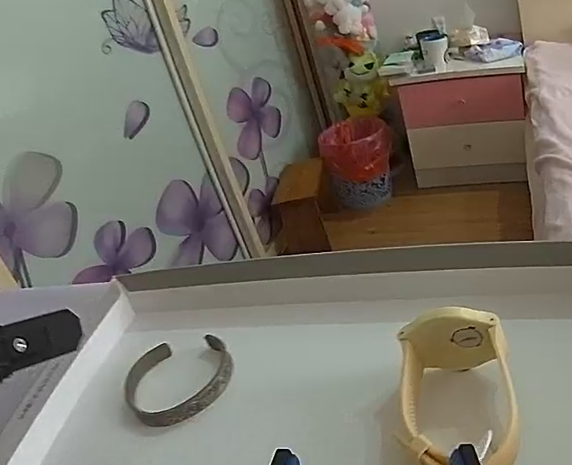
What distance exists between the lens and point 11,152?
3.149 ft

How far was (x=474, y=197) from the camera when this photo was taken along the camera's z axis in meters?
1.794

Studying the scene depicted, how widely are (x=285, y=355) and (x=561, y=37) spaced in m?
1.907

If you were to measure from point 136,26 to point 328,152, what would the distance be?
85.9 cm

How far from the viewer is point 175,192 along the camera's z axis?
1430mm

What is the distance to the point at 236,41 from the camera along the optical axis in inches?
67.31

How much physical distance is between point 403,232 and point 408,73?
1.849ft

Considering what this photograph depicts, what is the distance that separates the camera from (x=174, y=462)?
0.799 feet

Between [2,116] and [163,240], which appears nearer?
[2,116]

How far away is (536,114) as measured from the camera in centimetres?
128.8

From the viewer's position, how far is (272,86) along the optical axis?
6.284ft

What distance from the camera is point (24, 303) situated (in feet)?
1.592

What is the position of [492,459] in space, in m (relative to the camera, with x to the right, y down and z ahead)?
(0.073, 0.080, 0.165)

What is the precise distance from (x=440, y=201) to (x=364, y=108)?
0.486 metres

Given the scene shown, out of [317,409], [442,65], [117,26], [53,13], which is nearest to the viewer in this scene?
[317,409]

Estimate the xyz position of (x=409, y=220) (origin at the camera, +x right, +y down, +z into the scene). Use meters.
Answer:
(0.425, -0.047, 1.789)

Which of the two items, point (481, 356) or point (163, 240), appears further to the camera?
point (163, 240)

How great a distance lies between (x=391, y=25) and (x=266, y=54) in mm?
529

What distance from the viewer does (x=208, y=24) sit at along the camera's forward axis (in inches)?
61.68

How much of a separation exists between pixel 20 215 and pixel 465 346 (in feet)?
3.211

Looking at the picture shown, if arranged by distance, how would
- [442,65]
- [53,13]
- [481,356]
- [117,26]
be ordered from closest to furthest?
[481,356]
[53,13]
[117,26]
[442,65]

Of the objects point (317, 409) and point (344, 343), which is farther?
point (344, 343)

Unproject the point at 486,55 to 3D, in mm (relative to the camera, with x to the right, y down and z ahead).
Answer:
(665, -643, 1675)
